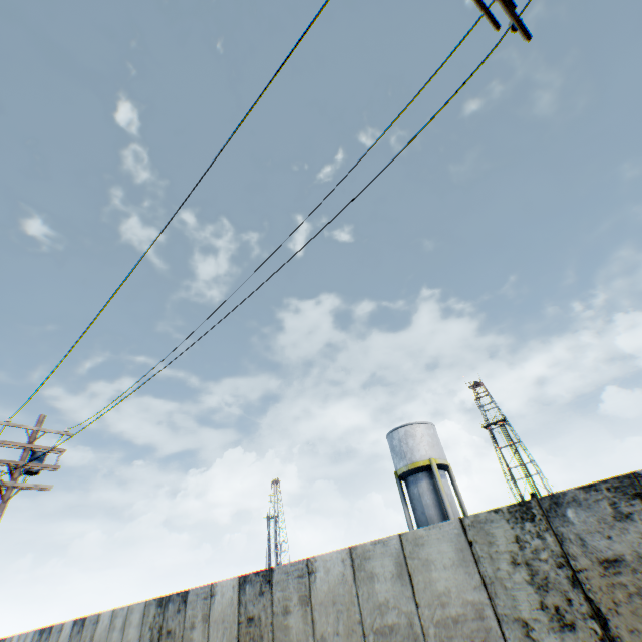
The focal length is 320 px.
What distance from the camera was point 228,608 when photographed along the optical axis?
26.1 feet

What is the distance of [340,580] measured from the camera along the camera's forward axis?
6.34m

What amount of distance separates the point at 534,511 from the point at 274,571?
19.3ft

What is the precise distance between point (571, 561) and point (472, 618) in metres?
1.68

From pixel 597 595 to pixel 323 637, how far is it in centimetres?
476

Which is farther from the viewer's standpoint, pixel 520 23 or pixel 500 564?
pixel 500 564

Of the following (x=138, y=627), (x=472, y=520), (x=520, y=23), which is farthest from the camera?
(x=138, y=627)

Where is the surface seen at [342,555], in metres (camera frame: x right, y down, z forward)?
(0.44, 4.76, 6.52)

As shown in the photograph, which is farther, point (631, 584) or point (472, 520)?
point (472, 520)

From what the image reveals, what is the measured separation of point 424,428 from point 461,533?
2156 cm

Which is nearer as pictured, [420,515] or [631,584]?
[631,584]

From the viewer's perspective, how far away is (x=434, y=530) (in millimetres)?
5578

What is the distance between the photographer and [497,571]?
4793 millimetres

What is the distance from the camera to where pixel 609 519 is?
4.24m

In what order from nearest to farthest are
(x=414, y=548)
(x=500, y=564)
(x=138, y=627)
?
(x=500, y=564), (x=414, y=548), (x=138, y=627)

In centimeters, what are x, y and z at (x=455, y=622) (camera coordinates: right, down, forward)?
(205, 457, 487)

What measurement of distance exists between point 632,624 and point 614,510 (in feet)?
3.89

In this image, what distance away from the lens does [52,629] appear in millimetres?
14141

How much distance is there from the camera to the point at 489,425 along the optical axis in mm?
65875

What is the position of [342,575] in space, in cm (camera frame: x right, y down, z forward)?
(43, 503, 635)

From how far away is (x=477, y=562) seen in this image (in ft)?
16.4

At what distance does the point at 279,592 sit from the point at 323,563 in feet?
4.75

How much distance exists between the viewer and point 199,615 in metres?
8.53
